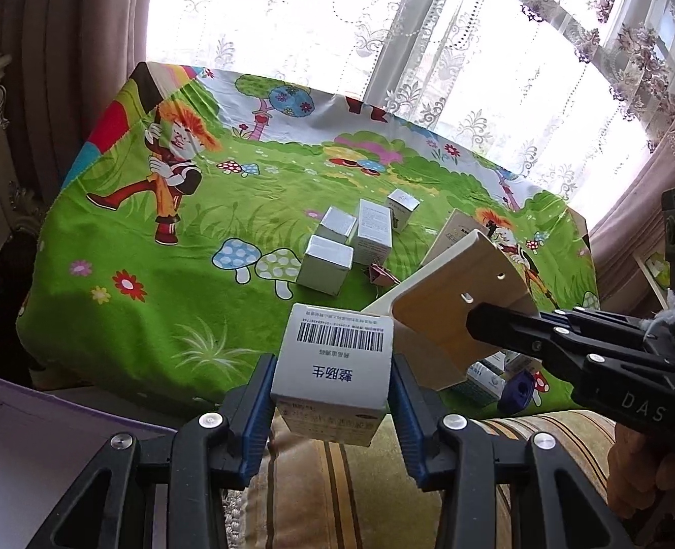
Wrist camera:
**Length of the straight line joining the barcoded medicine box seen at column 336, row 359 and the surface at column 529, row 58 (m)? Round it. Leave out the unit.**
0.88

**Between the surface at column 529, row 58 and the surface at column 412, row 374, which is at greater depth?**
surface at column 529, row 58

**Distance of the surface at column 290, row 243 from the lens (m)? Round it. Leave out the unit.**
0.35

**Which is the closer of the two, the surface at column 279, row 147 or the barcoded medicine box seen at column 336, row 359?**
barcoded medicine box seen at column 336, row 359

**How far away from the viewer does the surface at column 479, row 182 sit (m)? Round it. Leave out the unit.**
0.67

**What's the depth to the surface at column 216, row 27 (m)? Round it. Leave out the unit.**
0.50

